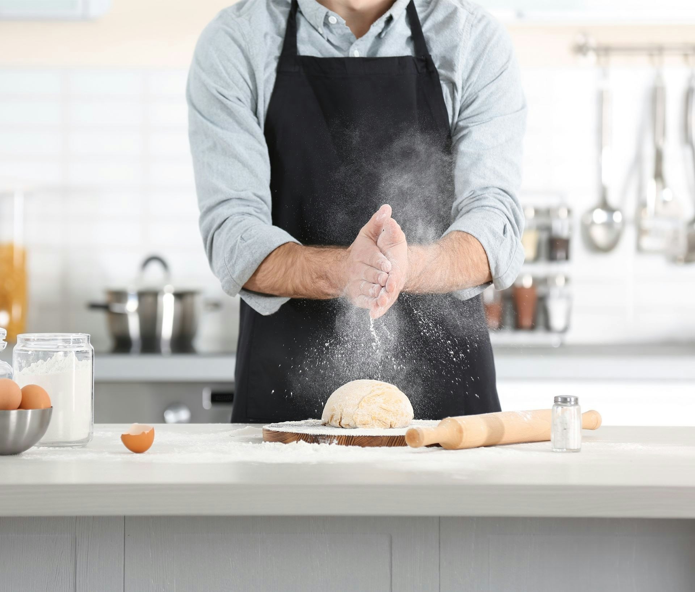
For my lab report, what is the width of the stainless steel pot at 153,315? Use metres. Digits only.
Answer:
0.18
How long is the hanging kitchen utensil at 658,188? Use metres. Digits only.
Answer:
0.39
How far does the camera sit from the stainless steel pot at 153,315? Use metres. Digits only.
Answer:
2.43
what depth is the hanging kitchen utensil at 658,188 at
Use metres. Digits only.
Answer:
2.70
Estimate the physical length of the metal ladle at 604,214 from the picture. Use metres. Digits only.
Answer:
0.36
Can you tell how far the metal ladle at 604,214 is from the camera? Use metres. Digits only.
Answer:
2.70
